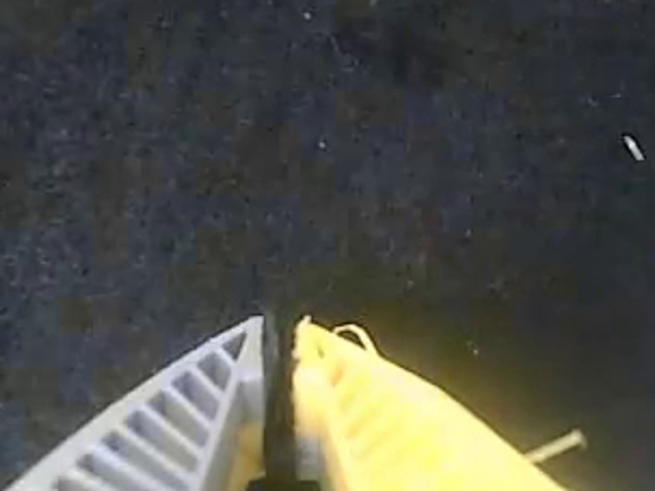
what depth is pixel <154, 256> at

Approximately 6.1 in.

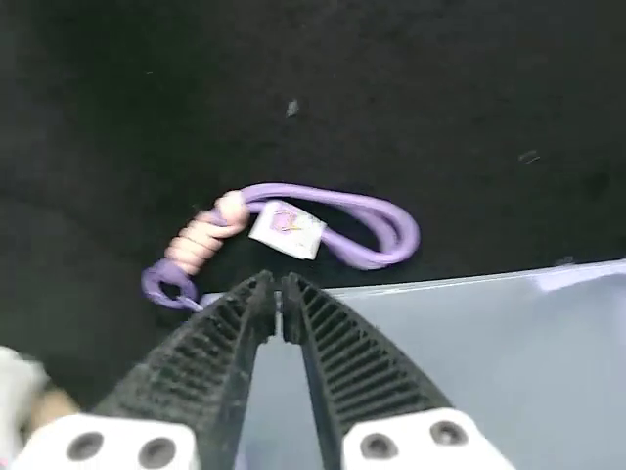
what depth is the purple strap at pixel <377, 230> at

Approximately 9.4 in.

